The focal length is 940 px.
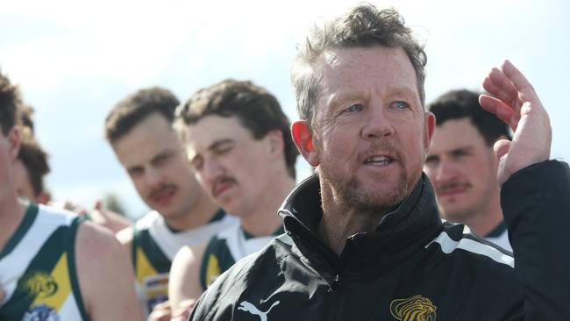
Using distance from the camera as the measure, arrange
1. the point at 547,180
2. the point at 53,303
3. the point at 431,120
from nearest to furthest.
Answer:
the point at 547,180, the point at 431,120, the point at 53,303

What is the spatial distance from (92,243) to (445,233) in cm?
215

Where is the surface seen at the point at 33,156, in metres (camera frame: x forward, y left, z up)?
(7.05, 1.89, 0.03)

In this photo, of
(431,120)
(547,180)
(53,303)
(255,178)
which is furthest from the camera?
(255,178)

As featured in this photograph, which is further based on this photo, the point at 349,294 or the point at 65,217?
the point at 65,217

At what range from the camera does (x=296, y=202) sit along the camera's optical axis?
10.8 ft

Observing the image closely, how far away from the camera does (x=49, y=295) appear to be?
443cm

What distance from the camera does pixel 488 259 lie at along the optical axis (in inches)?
111

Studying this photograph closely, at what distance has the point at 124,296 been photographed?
14.8ft

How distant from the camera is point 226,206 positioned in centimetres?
537

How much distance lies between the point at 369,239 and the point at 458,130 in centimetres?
378

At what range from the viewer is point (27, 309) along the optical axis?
4.43 metres

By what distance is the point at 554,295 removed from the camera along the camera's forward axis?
2488mm

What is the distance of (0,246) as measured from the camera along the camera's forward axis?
4645 millimetres

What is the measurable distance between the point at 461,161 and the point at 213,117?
1.83 meters

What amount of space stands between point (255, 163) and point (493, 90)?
102 inches

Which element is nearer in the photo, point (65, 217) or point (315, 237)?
point (315, 237)

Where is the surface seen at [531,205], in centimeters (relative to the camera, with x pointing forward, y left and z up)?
(262, -69, -13)

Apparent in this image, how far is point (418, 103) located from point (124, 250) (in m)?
2.14

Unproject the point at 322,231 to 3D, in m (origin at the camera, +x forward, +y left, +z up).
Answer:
(3.35, -0.13, -0.26)

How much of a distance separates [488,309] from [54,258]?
251cm

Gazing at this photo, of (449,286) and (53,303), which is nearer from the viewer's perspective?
(449,286)

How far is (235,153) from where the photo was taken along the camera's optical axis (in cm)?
541
